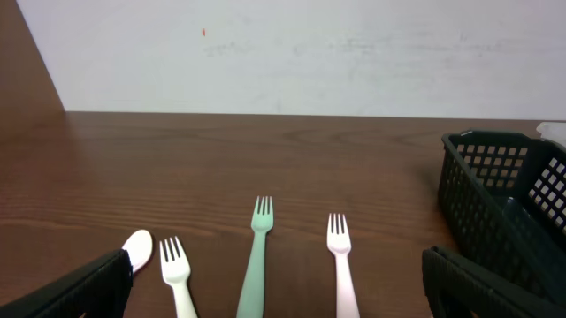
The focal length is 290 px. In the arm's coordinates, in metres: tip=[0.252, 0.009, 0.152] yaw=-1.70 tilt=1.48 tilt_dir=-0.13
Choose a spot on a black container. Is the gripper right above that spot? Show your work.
Black container: pixel (501, 190)
Where the gripper would land: below the image
Gap right in the image: about 0.284 m
Gap up in the image: about 0.230 m
Image right, in the arm's axes = (cos(yaw), sin(yaw)) = (cos(-1.70), sin(-1.70)) = (-0.129, -0.992)
Image up, in the arm's axes = (-sin(yaw), cos(yaw)) = (0.992, -0.129)
Move = gap right * image right + gap up * image up = 0.284 * (-0.129, -0.992) + 0.230 * (0.992, -0.129) = (0.192, -0.311) m
Goal = tip + move = (0.252, 0.009) + (0.192, -0.311) = (0.444, -0.302) m
Length of the move = sqrt(0.192^2 + (-0.311)^2) = 0.365 m
Lined up (within 0.02 m)? 0.365 >= 0.02, so no
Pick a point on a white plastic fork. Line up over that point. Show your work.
White plastic fork: pixel (175, 268)
Where the gripper would land: below the image
Gap right in the image: about -0.107 m
Gap up in the image: about 0.123 m
Image right, in the arm's axes = (cos(yaw), sin(yaw)) = (cos(-1.70), sin(-1.70)) = (-0.129, -0.992)
Image up, in the arm's axes = (-sin(yaw), cos(yaw)) = (0.992, -0.129)
Move = gap right * image right + gap up * image up = -0.107 * (-0.129, -0.992) + 0.123 * (0.992, -0.129) = (0.136, 0.090) m
Goal = tip + move = (0.252, 0.009) + (0.136, 0.090) = (0.388, 0.099) m
Length of the move = sqrt(0.136^2 + 0.090^2) = 0.163 m
Lined up before the move (within 0.02 m)? 0.163 >= 0.02, so no
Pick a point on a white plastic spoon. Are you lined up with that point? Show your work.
White plastic spoon: pixel (138, 246)
Where the gripper would land: below the image
Gap right in the image: about -0.157 m
Gap up in the image: about 0.152 m
Image right, in the arm's axes = (cos(yaw), sin(yaw)) = (cos(-1.70), sin(-1.70)) = (-0.129, -0.992)
Image up, in the arm's axes = (-sin(yaw), cos(yaw)) = (0.992, -0.129)
Move = gap right * image right + gap up * image up = -0.157 * (-0.129, -0.992) + 0.152 * (0.992, -0.129) = (0.171, 0.136) m
Goal = tip + move = (0.252, 0.009) + (0.171, 0.136) = (0.423, 0.145) m
Length of the move = sqrt(0.171^2 + 0.136^2) = 0.218 m
Lined up (within 0.02 m)? 0.218 >= 0.02, so no
